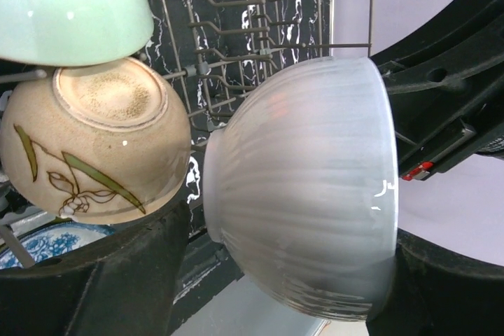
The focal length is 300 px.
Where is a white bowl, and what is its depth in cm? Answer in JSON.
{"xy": [299, 185], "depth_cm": 9.2}
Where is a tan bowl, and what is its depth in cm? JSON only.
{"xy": [95, 133], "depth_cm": 15.6}
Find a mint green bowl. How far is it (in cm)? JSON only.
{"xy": [58, 33], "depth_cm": 14.6}
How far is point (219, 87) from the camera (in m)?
0.402
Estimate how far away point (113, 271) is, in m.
0.078
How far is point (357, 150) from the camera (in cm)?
8.8
